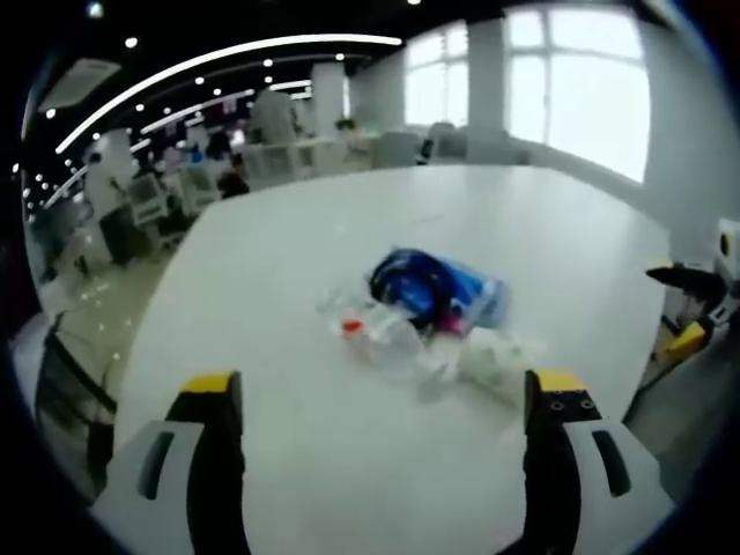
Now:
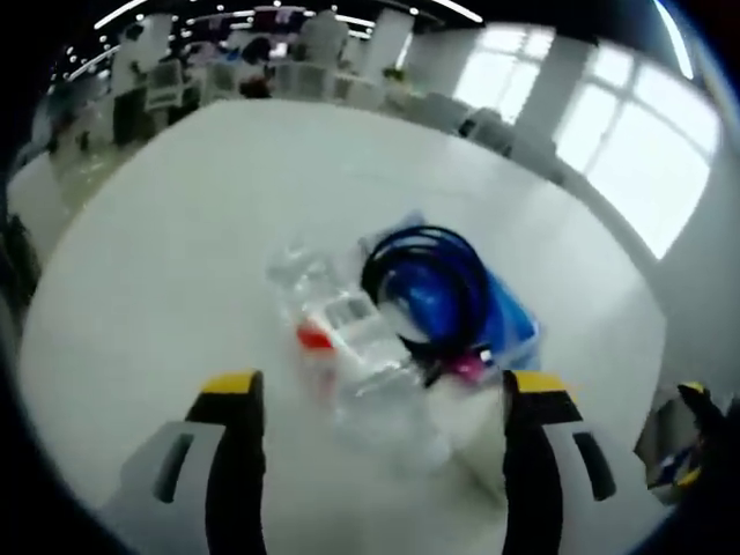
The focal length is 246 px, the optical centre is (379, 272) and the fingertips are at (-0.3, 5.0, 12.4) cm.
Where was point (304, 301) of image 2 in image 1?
[343, 310]
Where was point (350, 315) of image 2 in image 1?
[367, 310]
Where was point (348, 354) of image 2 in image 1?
[371, 326]
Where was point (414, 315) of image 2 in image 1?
[408, 305]
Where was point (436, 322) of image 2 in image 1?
[421, 304]
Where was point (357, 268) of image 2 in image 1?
[367, 290]
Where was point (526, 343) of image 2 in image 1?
[485, 294]
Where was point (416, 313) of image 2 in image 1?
[409, 304]
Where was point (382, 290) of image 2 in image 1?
[385, 298]
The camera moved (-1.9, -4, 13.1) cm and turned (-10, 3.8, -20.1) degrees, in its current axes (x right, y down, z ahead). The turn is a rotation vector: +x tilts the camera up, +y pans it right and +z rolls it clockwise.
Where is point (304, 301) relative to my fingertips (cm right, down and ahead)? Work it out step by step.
Match in image 1: (343, 310)
Lens distortion: small
Corrected for the turn = (343, 310) rotated by (10, -3.8, 20.1) degrees = (323, 250)
Shift in y = 250 - 301 = -51 px
Pixels from centre = 250 - 272 = -22 px
Depth = (focal length · move down - pixels from centre · move ahead) / shift = (246 · (-4) - (-22) · 13.1) / (-51) = (-984 - (-288.2)) / (-51) = -695.8 / (-51) = 13.6 cm
Right of the camera ≈ -4.3 cm
Down from the camera ≈ 1.7 cm
From the fingertips = (right, down, depth) - fingertips = (-4.3, 1.7, 13.6) - (-0.3, 5.0, 12.4) = (-4.0, -3.3, 1.2) cm
Between the fingers? no
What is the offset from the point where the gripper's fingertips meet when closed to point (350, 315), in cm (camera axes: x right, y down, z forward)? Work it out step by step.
Match in image 1: (367, 310)
Lens distortion: small
Corrected for the turn = (367, 310) rotated by (10, -3.8, 20.1) degrees = (346, 258)
Shift in y = 258 - 315 = -57 px
Pixels from centre = 258 - 272 = -14 px
Depth = (focal length · move down - pixels from centre · move ahead) / shift = (246 · (-4) - (-14) · 13.1) / (-57) = (-984 - (-183.4)) / (-57) = -800.6 / (-57) = 14.0 cm
Right of the camera = (x - centre x) · depth / focal length = (350 - 379) · 14.0 / 246 = -1.7 cm
Down from the camera = (y - centre y) · depth / focal length = (315 - 272) · 14.0 / 246 = 2.4 cm
From the fingertips = (right, down, depth) - fingertips = (-1.7, 2.4, 14.0) - (-0.3, 5.0, 12.4) = (-1.4, -2.6, 1.6) cm
Between the fingers? no
